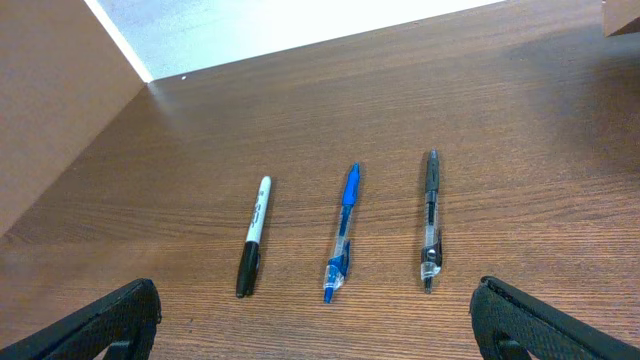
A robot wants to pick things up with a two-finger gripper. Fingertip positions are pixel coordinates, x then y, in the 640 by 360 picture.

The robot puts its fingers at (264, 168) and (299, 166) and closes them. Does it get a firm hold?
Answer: No

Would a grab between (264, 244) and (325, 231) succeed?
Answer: No

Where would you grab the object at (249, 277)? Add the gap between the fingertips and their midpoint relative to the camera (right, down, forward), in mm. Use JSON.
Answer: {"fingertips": [[243, 233], [274, 229]], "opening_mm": 32, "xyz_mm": [-60, 47, 306]}

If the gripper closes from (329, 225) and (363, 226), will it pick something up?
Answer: Yes

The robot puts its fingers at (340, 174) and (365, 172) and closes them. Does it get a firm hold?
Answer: No

